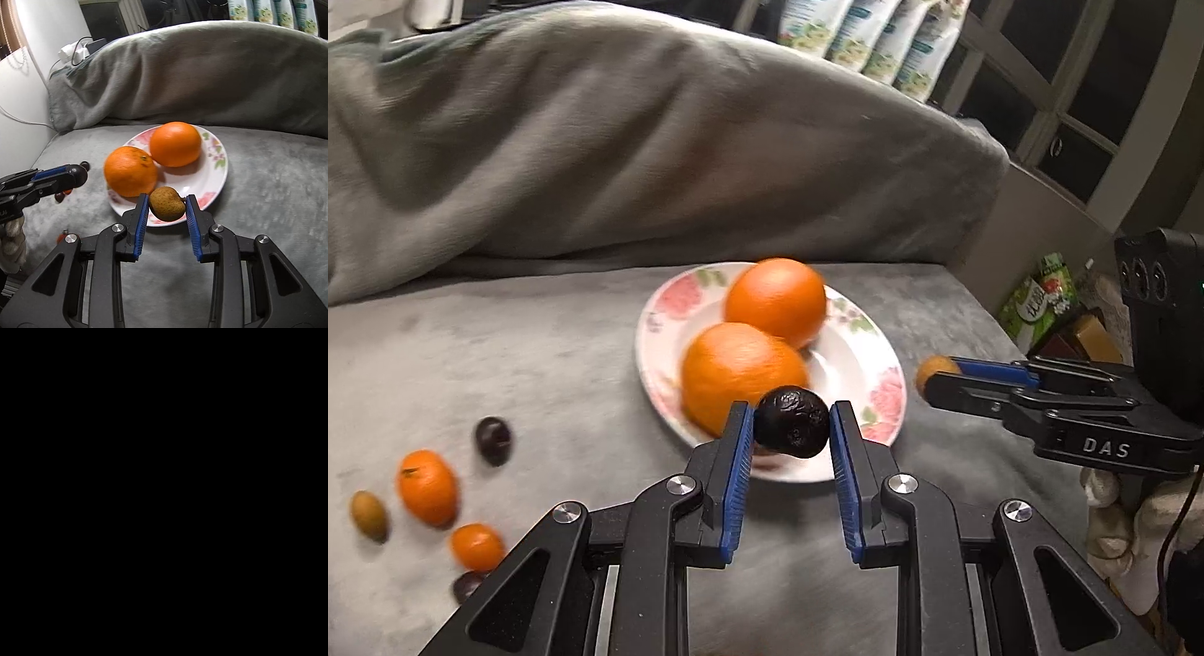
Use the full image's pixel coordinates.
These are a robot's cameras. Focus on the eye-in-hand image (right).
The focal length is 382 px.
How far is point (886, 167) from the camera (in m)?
0.349
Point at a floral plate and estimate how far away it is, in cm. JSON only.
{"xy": [877, 366], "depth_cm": 27.0}
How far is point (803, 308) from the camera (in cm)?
24.0
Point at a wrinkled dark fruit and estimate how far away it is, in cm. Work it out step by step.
Pixel: (792, 421)
Edges: (784, 453), (800, 386)
Size in pixels = sqrt((800 - 784)**2 + (453 - 386)**2) = 69 px
True size ~ 2.3 cm
Distance = focal length * true size / size in pixels = 382 * 2.3 / 69 = 12.7 cm
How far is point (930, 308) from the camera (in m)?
0.405
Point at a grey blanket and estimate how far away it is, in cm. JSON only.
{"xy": [613, 145], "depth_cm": 21.6}
